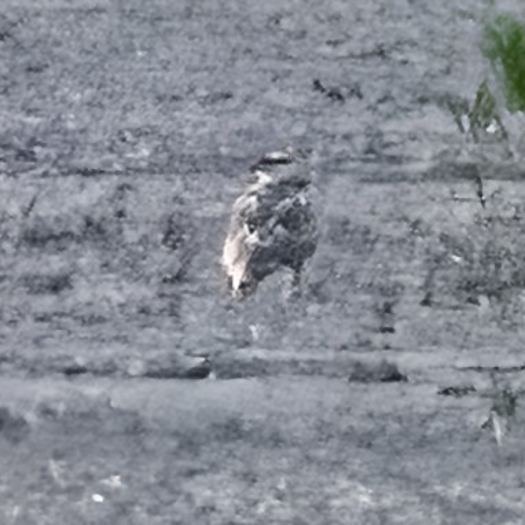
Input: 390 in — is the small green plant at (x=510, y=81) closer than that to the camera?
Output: Yes
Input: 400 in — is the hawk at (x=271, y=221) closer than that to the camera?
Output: Yes
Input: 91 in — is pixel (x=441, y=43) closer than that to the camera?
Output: No
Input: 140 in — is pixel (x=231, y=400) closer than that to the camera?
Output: No
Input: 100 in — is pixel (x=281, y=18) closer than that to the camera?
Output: No
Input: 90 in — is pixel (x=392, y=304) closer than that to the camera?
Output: No
